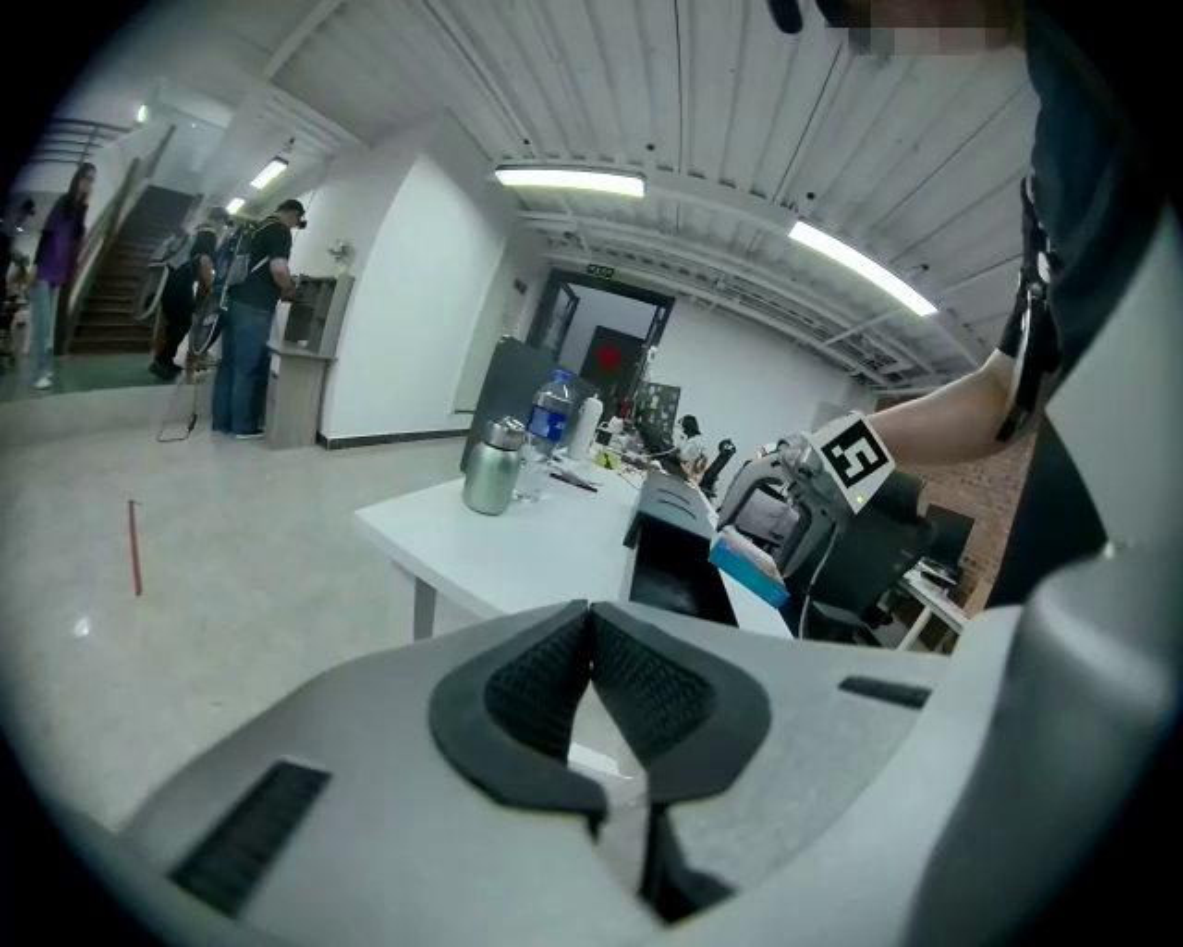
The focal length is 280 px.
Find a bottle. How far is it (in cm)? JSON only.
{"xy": [494, 461], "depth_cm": 37.2}
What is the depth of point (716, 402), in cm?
338.7
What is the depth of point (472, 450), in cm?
38.1
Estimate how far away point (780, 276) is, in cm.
207.8
